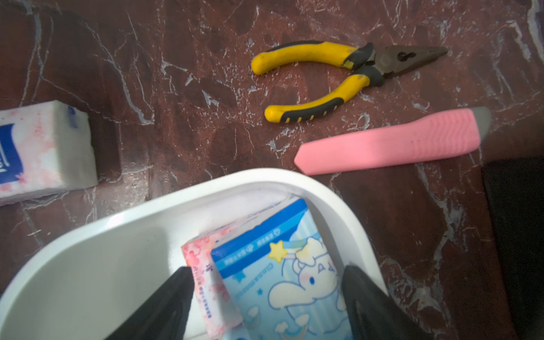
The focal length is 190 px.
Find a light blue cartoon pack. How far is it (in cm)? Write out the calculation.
Pixel: (274, 265)
Edges: (238, 308), (333, 264)
Apparent size = sqrt((333 - 238)^2 + (308 - 264)^2) = 105 px
Physical size ≈ 4.9 cm
Depth = focal length * physical size / apparent size = 190 * 4.9 / 105 = 8.9 cm
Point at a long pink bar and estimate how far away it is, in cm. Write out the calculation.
Pixel: (441, 136)
Edges: (299, 168), (477, 127)
Apparent size = sqrt((477 - 299)^2 + (168 - 127)^2) = 183 px
Physical size ≈ 14.0 cm
Depth = focal length * physical size / apparent size = 190 * 14.0 / 183 = 14.5 cm
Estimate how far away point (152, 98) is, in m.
0.150
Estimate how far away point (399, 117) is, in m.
0.160
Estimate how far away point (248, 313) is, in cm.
8.9
